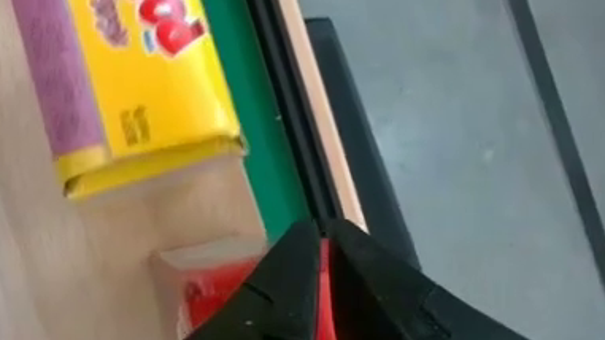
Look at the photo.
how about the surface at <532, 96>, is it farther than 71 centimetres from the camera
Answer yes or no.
Yes.
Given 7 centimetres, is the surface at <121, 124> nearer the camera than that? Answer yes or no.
No.
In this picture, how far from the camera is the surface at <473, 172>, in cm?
Close to 146.2 centimetres.
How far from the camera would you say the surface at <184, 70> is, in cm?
I'd estimate 11.1 centimetres.
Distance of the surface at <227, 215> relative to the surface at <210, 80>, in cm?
Straight line: 13.0 centimetres.
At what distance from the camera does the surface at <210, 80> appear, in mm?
It's roughly 115 millimetres from the lens.
